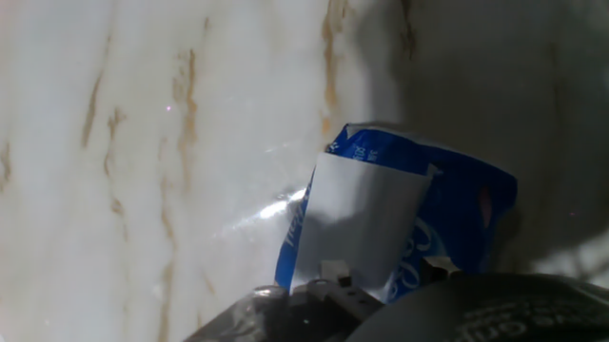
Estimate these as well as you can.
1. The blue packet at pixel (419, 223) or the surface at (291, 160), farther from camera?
surface at (291, 160)
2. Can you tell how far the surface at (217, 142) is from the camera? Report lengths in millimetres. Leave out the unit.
269
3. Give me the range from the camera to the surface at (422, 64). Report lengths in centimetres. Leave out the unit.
26.2
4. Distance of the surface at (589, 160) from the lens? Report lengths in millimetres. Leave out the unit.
261
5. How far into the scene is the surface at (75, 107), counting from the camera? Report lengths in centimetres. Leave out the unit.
27.3
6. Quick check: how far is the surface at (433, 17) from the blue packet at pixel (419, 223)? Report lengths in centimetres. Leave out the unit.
12.7
